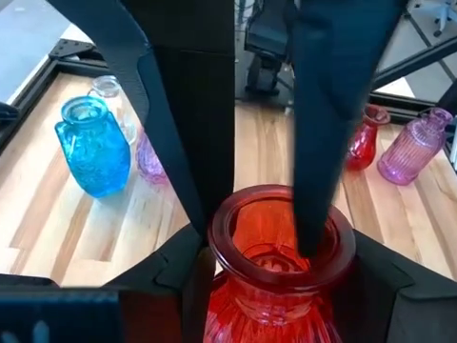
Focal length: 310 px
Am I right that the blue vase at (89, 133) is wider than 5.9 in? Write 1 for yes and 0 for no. 0
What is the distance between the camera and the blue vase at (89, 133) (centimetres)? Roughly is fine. 33 cm
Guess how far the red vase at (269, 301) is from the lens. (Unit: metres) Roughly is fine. 0.07 m
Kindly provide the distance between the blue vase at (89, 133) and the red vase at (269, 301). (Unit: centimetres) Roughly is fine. 32 cm
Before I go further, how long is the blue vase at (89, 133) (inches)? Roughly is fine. 5 in
